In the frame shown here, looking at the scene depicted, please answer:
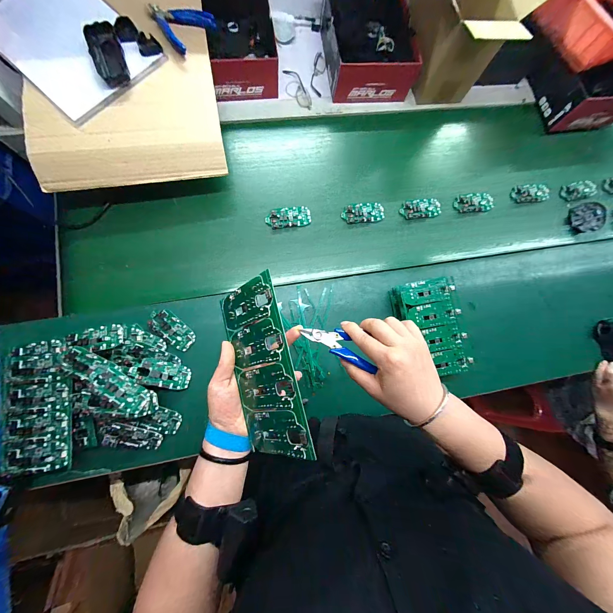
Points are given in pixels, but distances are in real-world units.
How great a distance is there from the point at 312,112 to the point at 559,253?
678 millimetres

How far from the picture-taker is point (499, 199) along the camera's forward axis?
2.100ft

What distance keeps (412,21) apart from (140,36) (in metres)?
0.579

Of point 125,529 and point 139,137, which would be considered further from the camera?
point 125,529

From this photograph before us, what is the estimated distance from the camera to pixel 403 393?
0.896 feet

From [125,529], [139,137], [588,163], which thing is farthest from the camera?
[588,163]

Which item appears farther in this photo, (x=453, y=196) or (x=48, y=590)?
(x=48, y=590)

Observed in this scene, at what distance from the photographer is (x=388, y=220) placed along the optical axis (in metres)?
0.610

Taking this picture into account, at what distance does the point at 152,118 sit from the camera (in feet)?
1.641

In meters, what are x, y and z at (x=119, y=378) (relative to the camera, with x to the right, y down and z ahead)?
(-0.321, 0.123, 0.448)

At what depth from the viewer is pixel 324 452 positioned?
1.143 ft

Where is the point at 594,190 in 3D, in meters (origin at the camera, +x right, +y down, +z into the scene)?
(0.724, -0.292, 0.658)

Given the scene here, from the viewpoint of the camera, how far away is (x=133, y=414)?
45.0 centimetres

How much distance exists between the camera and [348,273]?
58.1 cm

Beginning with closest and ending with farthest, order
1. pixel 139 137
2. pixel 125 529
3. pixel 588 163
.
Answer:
pixel 139 137, pixel 125 529, pixel 588 163

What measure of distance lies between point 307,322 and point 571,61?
2.701 ft

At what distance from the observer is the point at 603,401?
24.84 inches

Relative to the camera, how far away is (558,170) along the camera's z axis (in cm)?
66.7

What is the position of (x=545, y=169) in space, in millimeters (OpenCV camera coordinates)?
(619, -354, 675)

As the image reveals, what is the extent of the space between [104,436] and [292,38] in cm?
96.7

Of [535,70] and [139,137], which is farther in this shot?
[535,70]

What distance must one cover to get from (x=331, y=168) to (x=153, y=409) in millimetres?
627

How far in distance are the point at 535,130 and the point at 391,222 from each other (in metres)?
0.481
